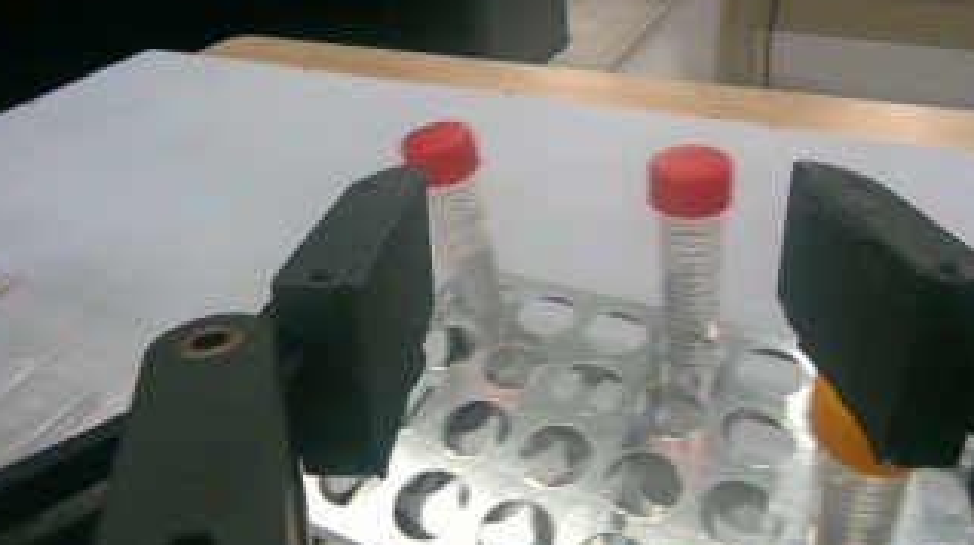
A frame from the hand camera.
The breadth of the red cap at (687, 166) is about 2 centimetres.
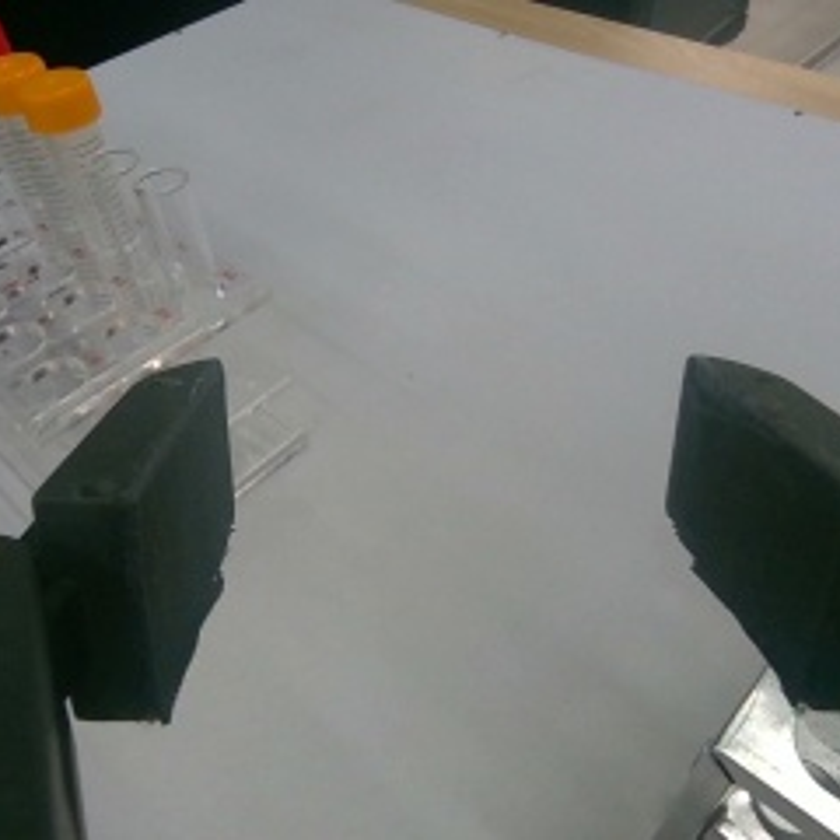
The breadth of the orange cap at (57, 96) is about 2 centimetres.
